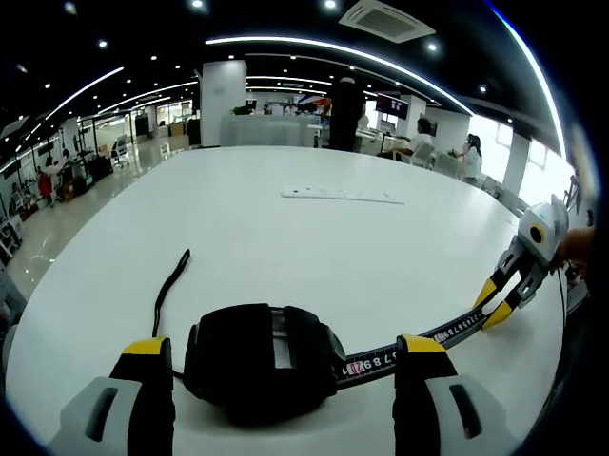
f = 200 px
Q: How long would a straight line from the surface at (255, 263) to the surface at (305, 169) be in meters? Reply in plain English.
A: Going straight from the surface at (255, 263) to the surface at (305, 169) covers 0.416 m.
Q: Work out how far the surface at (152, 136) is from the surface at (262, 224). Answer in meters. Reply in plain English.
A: The surface at (152, 136) and the surface at (262, 224) sit about 6.760 m from each other.
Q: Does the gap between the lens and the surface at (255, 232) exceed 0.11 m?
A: yep
